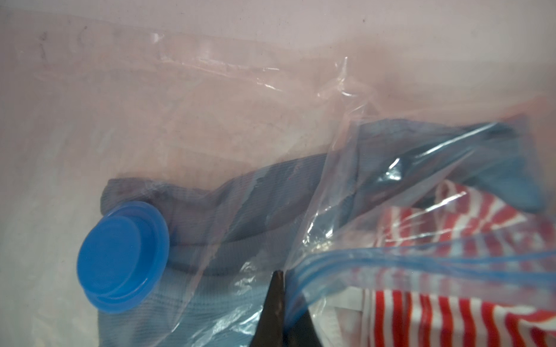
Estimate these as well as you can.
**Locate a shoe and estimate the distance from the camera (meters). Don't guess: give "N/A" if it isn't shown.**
N/A

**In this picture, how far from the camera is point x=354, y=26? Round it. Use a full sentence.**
Point x=354, y=26 lies at roughly 0.14 meters from the camera.

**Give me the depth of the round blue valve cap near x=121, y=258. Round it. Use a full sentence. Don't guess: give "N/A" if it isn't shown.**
Measured from the camera, the round blue valve cap near x=121, y=258 is 0.10 meters away.

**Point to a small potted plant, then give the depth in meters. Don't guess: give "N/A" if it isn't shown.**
N/A

